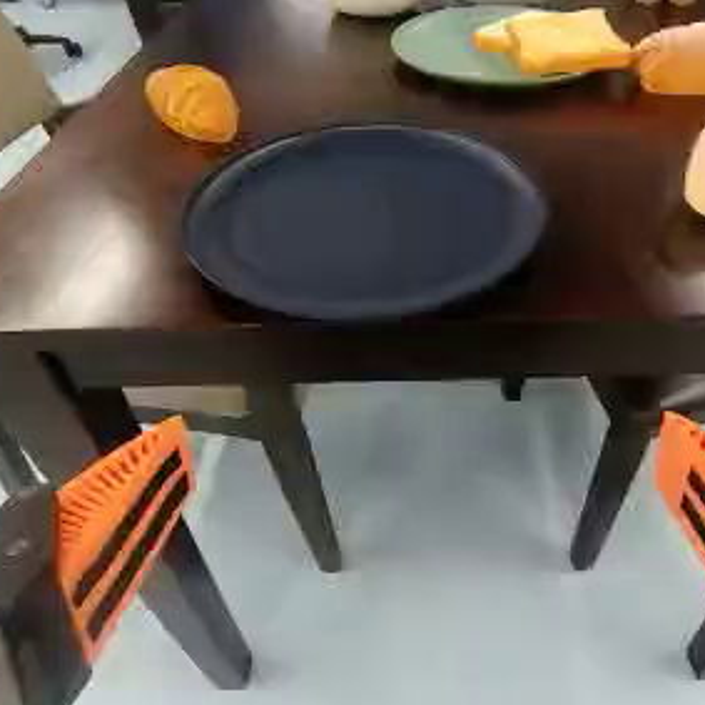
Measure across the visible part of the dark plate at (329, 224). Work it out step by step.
True size ≈ 24.0 cm
Endpoints: (185, 224), (546, 224)
Size in pixels = 546 - 185 = 361 px
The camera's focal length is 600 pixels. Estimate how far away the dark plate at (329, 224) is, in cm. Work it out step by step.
Distance = focal length · true size / size in pixels = 600 · 24.0 / 361 = 39.9 cm
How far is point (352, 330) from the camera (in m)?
0.35
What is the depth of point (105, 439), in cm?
45.8
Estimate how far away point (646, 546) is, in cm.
99.3
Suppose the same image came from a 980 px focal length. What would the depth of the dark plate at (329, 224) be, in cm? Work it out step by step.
Distance = focal length · true size / size in pixels = 980 · 24.0 / 361 = 65.2 cm
